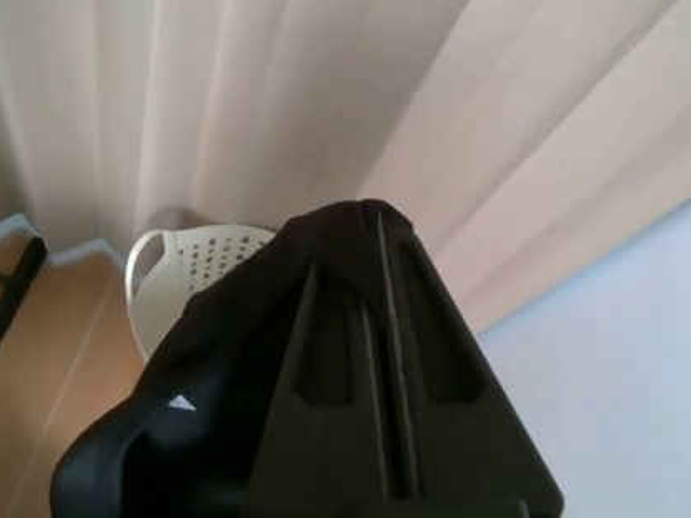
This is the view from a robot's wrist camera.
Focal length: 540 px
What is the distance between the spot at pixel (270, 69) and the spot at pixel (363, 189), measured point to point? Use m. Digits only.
0.255
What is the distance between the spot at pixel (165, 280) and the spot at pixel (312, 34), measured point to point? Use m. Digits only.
0.586
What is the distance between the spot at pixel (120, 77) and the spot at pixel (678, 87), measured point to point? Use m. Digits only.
0.732
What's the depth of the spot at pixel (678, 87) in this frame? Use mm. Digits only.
624
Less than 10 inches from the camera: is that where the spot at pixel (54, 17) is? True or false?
False.
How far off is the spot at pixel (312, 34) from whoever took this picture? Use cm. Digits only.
66.8
